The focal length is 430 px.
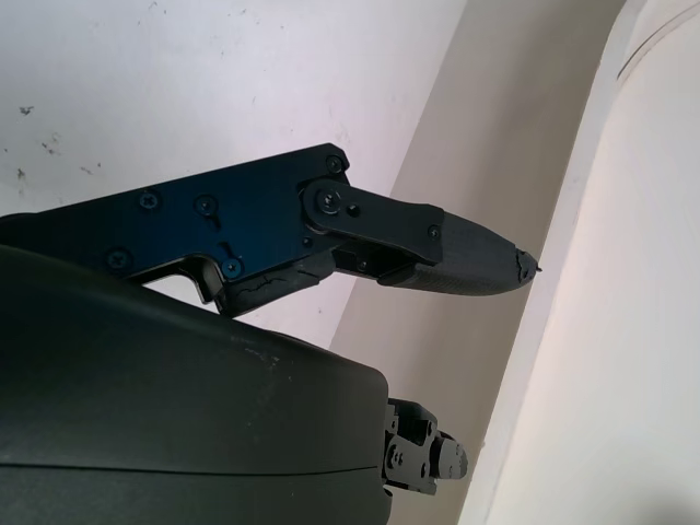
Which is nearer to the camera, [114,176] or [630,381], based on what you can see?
[114,176]

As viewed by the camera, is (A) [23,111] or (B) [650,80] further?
(B) [650,80]

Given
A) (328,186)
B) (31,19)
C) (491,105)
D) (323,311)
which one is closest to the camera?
(328,186)

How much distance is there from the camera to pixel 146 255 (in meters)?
0.07

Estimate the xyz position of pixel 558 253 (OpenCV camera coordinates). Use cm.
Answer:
(33.6, -1.8, 72.2)

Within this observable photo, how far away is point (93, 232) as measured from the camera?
0.07 meters

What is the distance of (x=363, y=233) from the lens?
8.7 centimetres

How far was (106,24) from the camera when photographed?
0.745 feet

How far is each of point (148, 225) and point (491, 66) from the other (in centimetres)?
94.8

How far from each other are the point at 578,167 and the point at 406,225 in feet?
2.48

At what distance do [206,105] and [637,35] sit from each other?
863mm

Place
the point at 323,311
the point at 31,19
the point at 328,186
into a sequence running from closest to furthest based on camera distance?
the point at 328,186
the point at 31,19
the point at 323,311

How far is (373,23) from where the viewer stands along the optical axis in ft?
1.61

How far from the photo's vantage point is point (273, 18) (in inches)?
13.35

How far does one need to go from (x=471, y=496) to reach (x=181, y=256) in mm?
731

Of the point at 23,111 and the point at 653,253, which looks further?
the point at 653,253

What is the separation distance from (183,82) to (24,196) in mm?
120

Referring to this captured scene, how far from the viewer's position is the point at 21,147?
0.20m

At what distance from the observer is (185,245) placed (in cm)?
7.2

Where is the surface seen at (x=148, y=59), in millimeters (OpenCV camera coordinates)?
(-125, -121, 253)

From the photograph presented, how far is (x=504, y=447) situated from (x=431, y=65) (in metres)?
0.64

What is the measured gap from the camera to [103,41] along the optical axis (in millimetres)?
228

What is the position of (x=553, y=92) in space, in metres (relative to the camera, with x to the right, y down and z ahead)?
(0.413, -0.363, 0.904)
